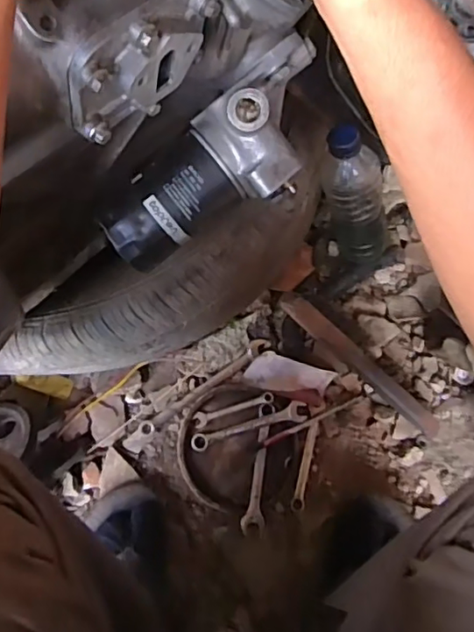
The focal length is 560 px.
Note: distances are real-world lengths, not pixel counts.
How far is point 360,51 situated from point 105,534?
562 millimetres

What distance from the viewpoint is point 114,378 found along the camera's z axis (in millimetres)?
680

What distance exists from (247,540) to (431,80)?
1.812 feet

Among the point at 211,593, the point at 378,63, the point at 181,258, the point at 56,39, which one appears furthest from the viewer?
the point at 211,593

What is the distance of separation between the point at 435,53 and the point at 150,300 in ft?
1.256

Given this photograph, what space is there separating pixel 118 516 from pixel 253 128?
453 mm

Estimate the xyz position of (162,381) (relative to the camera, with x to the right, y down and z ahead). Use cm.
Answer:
(-9.3, 7.3, 69.4)

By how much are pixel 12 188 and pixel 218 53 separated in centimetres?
18.0

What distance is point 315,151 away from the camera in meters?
0.618

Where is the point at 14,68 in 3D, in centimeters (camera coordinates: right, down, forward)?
(-12.8, -14.2, 29.4)

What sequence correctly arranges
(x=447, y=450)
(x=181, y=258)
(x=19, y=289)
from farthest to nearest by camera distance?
(x=447, y=450)
(x=181, y=258)
(x=19, y=289)

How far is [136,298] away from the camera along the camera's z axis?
56.0 centimetres

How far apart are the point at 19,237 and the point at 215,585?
432 millimetres

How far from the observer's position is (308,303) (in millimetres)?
684

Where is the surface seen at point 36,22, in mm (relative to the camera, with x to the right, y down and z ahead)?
(-111, -162, 279)

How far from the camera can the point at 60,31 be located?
0.933ft

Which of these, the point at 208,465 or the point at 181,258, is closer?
the point at 181,258

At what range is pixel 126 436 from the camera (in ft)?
2.242

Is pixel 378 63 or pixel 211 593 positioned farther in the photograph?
pixel 211 593

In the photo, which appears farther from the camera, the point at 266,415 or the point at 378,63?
the point at 266,415

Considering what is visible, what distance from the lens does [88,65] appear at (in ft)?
0.956

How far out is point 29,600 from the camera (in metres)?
0.303

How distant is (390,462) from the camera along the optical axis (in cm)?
71.1
